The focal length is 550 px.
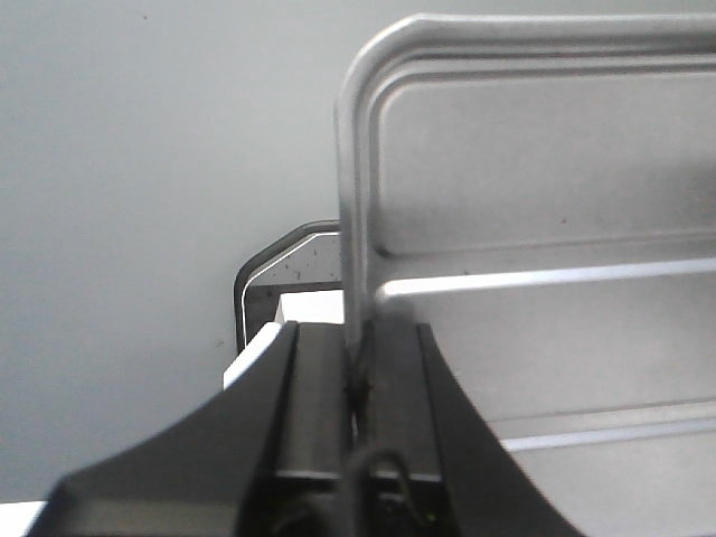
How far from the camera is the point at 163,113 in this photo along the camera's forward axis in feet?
2.80

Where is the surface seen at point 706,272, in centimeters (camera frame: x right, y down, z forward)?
(9.3, 0.7, 14.3)

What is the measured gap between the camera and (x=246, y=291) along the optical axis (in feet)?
3.53

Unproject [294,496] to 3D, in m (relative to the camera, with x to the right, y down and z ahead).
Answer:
(-0.007, 0.036, 0.079)

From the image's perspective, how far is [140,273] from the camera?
884 millimetres

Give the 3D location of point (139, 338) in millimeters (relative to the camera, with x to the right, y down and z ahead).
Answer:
(-356, 163, 955)

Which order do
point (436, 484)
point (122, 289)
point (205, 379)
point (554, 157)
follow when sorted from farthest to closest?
point (205, 379) → point (122, 289) → point (554, 157) → point (436, 484)

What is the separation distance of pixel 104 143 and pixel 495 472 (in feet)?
2.93

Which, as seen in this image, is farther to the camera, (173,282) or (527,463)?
(173,282)

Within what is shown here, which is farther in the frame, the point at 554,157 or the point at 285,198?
the point at 285,198

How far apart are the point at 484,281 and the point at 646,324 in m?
0.05

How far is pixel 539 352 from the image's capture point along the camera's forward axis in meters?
0.14

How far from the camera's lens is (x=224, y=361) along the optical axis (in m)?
1.17

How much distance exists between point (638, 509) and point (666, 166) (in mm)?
104

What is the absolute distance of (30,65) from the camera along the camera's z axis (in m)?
0.91

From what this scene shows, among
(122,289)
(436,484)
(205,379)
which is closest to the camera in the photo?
(436,484)

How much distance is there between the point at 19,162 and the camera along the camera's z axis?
921mm

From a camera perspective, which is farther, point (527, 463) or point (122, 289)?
point (122, 289)

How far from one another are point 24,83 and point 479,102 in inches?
38.89

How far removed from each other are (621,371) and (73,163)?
891 mm

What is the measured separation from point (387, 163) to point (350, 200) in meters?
0.01

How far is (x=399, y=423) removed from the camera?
8.4 centimetres

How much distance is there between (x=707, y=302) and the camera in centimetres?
14.4
